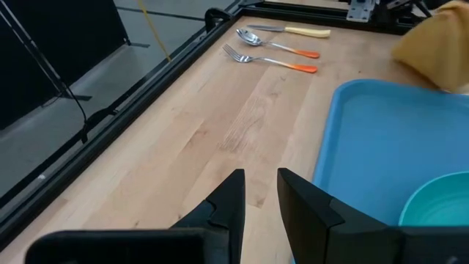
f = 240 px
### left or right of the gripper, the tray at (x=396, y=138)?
right

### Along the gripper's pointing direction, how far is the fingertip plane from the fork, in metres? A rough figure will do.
0.45

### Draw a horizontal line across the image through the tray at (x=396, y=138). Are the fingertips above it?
no

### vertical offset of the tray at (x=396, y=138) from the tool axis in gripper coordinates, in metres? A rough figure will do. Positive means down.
0.07

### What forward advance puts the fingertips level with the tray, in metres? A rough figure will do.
0.23

